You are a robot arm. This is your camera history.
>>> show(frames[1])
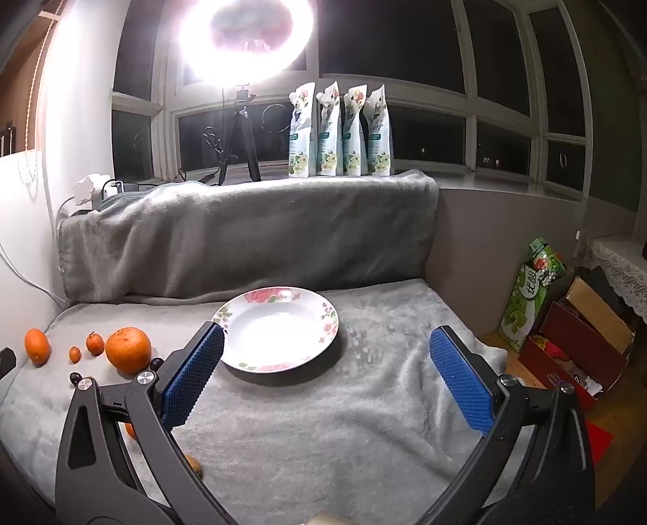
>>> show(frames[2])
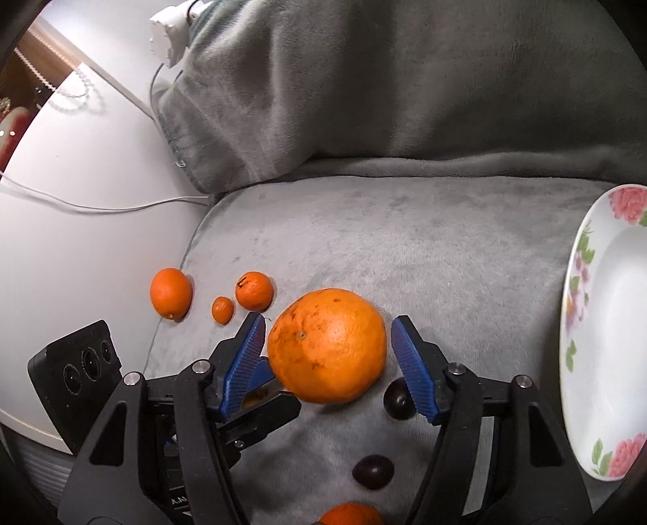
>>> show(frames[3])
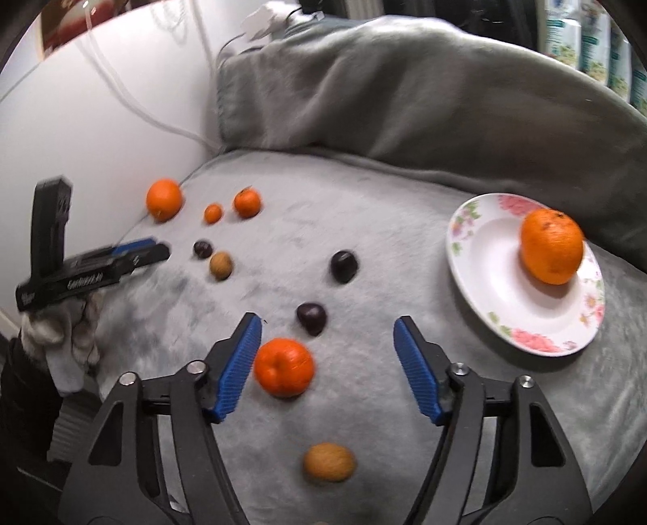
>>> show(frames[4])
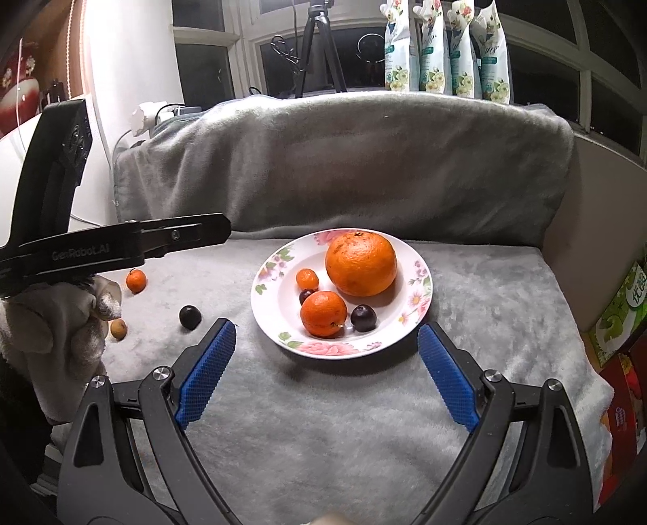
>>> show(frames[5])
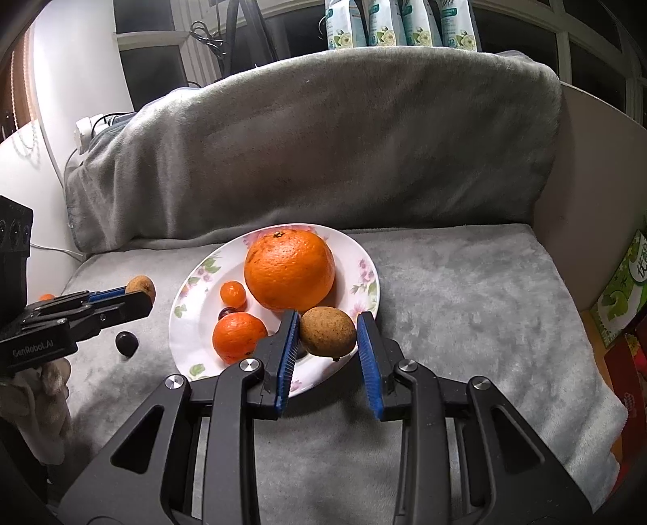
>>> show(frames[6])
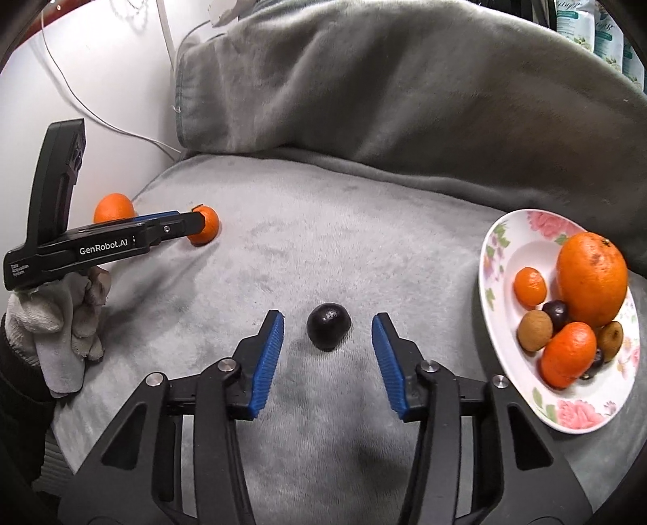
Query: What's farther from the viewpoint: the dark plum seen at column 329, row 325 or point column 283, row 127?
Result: point column 283, row 127
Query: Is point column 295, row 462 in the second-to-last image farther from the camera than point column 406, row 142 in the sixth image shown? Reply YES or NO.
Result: NO
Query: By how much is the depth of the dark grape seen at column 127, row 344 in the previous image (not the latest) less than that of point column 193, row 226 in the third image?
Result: 12.7 centimeters
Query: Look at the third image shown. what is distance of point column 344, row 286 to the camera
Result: 20.9 centimeters
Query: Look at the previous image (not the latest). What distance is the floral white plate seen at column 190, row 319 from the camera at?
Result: 18.9 centimeters
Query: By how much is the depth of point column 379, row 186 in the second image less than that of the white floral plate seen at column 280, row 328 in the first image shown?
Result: 13.0 centimeters
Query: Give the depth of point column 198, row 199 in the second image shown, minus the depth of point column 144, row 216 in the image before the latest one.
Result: 7.2 centimeters
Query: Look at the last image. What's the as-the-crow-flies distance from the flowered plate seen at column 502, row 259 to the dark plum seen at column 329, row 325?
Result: 12.4 centimeters
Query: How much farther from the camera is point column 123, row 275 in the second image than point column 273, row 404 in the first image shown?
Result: 6.6 centimeters
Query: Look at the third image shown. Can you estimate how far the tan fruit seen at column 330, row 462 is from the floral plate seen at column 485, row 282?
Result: 17.8 centimeters
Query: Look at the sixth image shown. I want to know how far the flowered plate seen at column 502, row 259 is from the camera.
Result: 13.9 centimeters
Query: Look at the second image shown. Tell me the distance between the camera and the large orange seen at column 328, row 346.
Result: 11.7 centimeters
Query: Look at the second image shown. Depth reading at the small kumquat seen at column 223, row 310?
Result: 23.8 centimeters
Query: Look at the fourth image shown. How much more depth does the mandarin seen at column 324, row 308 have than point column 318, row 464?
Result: 7.8 centimeters
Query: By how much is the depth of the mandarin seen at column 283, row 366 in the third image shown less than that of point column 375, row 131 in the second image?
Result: 6.0 centimeters
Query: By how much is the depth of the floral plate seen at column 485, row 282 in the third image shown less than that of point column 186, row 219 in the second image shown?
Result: 19.9 centimeters
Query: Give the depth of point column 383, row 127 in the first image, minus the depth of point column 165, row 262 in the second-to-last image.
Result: 21.3 centimeters
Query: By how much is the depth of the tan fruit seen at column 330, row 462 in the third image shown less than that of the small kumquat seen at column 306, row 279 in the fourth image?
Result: 15.8 centimeters
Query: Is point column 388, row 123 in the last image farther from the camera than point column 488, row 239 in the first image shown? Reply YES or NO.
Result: NO
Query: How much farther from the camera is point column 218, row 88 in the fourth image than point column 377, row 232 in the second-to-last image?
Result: 53.9 centimeters
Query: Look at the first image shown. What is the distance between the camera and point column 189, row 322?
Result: 35.7 centimeters
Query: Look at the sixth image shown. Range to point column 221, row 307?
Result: 16.9 centimeters
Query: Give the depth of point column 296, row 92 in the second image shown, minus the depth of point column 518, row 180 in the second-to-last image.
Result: -3.9 centimeters
